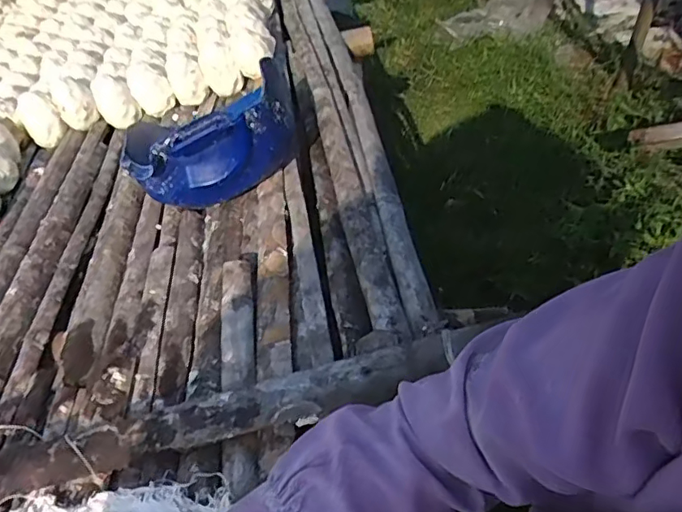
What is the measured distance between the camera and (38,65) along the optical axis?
123.9cm

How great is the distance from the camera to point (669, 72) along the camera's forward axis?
6.612ft

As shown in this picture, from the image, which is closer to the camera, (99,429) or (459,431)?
(459,431)

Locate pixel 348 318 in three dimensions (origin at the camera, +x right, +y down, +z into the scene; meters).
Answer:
(0.010, 0.081, 0.700)

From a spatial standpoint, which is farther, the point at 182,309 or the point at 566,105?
the point at 566,105

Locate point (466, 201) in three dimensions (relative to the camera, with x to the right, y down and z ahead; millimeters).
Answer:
(389, -170, 1691)

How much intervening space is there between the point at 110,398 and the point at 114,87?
2.449ft

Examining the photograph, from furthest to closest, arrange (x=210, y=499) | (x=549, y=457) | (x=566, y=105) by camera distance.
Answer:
(x=566, y=105) > (x=210, y=499) > (x=549, y=457)

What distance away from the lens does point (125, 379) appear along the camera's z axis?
66.2 cm

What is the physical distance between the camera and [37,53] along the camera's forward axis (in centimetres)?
127.7

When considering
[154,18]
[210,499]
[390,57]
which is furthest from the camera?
[390,57]

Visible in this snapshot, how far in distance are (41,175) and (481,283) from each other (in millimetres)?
1102

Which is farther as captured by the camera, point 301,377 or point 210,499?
point 301,377

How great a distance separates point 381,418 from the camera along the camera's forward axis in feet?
1.13

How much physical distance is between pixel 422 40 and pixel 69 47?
1.38 metres

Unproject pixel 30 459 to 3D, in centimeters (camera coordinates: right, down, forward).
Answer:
(-32.9, 21.6, 57.8)

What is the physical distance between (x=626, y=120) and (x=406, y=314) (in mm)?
1291

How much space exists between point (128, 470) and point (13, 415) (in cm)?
20.2

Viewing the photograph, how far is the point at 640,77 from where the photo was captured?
1871 mm

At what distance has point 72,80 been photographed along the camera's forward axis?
110.6 centimetres

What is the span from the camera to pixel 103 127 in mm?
1140

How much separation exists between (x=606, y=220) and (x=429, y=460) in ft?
4.37

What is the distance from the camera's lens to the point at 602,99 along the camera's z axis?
1.77m
